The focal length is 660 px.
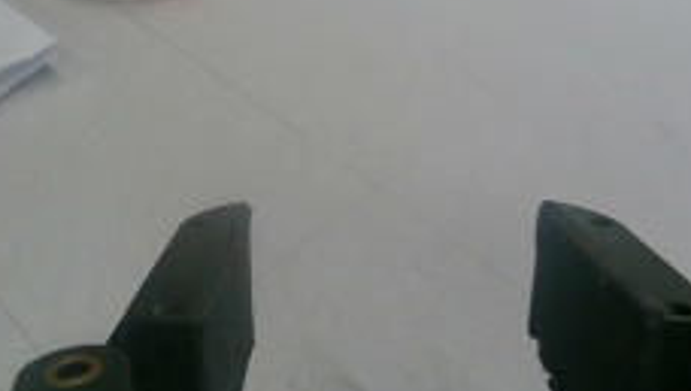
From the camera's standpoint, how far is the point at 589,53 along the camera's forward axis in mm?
235

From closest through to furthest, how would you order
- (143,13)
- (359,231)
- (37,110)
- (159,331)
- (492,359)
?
(159,331)
(492,359)
(359,231)
(37,110)
(143,13)

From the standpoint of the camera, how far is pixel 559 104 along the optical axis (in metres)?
0.214

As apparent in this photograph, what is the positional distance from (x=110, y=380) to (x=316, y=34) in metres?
0.183

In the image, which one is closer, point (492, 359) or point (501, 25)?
point (492, 359)

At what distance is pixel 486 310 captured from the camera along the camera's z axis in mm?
158

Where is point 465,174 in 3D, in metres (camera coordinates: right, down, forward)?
(0.034, -0.006, 0.190)

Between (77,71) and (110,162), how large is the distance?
1.76 inches

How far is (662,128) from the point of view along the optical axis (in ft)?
0.687

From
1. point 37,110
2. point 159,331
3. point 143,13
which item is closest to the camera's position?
point 159,331

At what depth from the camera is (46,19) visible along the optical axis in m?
0.227

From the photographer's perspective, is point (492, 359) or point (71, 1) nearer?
point (492, 359)

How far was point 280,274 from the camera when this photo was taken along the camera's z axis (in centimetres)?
16.2

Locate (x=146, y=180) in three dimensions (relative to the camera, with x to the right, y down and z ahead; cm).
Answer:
(-5.4, -0.4, 17.9)

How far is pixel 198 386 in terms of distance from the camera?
2.83 inches

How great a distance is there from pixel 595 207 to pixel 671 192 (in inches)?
0.98

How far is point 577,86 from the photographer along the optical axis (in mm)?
221

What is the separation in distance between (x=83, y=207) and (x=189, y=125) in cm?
4.1

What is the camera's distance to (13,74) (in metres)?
0.195

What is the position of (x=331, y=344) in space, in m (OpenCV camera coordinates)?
(-0.003, 0.034, 0.149)

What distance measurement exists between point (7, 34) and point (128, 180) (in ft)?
0.225

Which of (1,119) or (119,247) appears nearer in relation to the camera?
(119,247)

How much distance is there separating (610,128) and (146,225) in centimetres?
14.2
